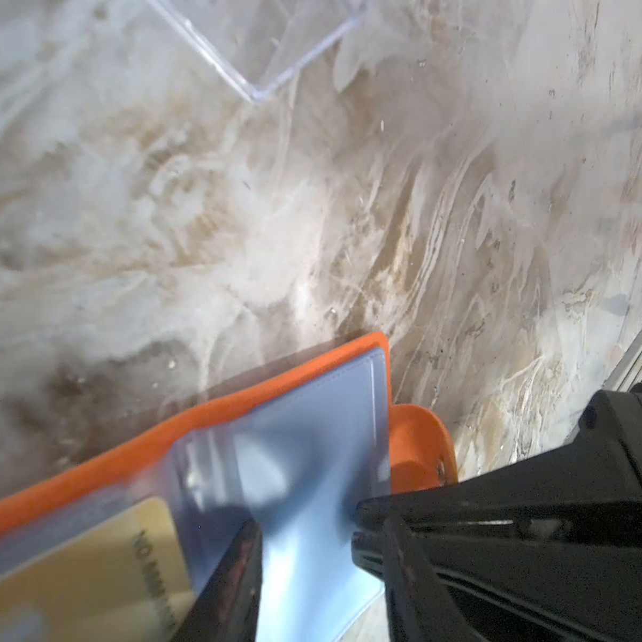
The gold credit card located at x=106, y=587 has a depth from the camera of 66 mm.
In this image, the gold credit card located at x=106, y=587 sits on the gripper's left.
